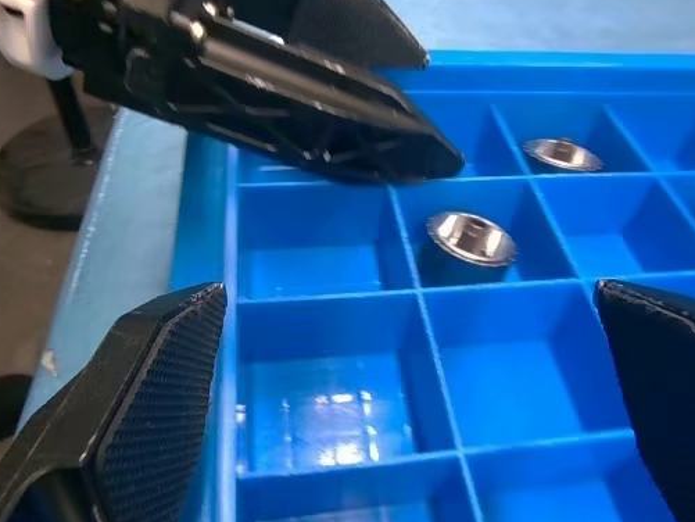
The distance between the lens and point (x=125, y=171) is 25.8 cm.
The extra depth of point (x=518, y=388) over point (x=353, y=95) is 5.6 cm.
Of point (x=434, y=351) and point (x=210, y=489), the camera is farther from point (x=434, y=351).
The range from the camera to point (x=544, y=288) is 18.2 cm.
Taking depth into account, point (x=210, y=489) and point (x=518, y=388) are 11.7 cm apart.
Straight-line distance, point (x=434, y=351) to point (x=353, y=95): 7.6 cm.
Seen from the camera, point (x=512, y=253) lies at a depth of 20.4 cm.
